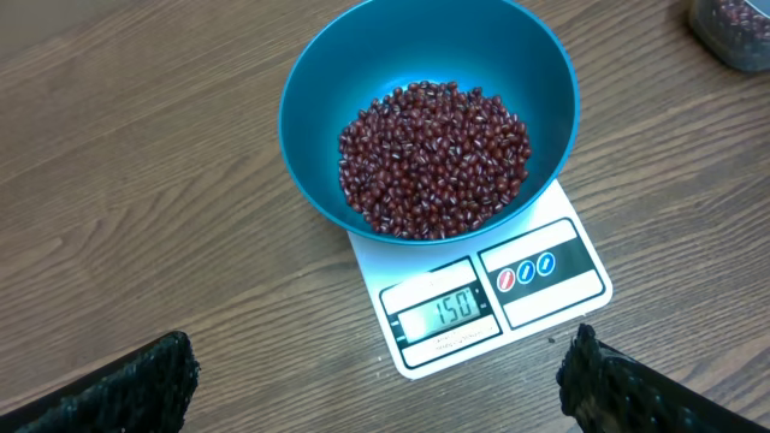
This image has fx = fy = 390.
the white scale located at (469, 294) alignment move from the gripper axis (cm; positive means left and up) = (-5.7, -9.0)
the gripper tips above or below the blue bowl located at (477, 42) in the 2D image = below
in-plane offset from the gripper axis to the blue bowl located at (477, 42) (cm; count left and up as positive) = (-6.1, 6.3)
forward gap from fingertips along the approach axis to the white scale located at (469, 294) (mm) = 144
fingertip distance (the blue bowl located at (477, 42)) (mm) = 235
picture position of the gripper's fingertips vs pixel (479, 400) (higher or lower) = higher
